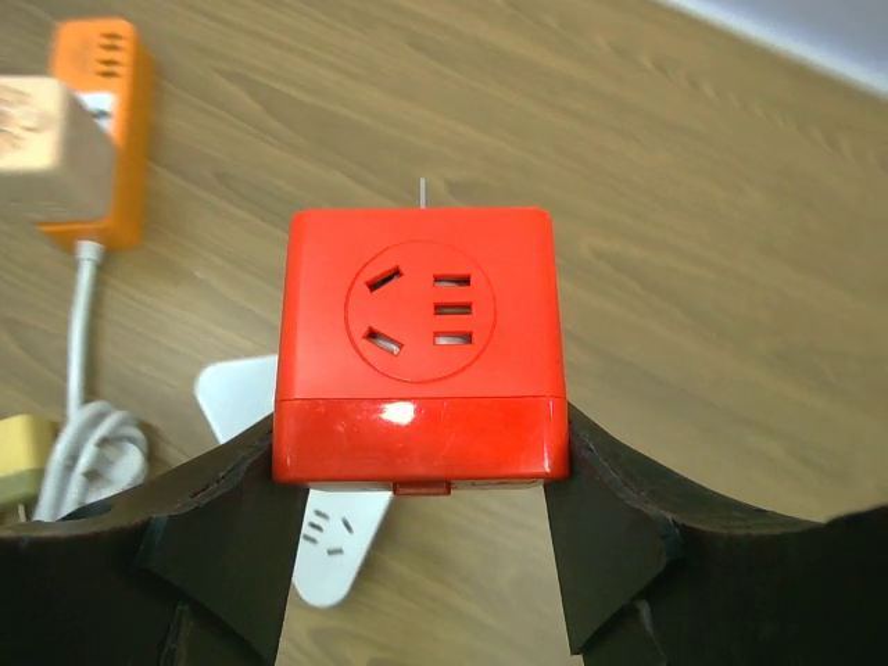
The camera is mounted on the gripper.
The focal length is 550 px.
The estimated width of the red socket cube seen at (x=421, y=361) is 58mm.
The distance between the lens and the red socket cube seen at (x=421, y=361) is 110mm.
